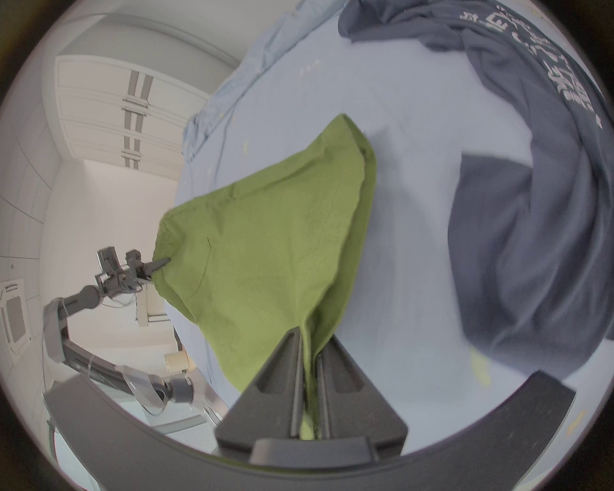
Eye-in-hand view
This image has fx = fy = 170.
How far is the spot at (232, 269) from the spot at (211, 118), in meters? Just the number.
0.731
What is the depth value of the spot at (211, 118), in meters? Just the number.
0.539
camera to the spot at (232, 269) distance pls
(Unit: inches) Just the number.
8.7
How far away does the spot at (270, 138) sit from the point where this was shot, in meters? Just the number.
0.246
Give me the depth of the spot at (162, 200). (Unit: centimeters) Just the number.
201.7
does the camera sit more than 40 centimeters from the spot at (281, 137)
No
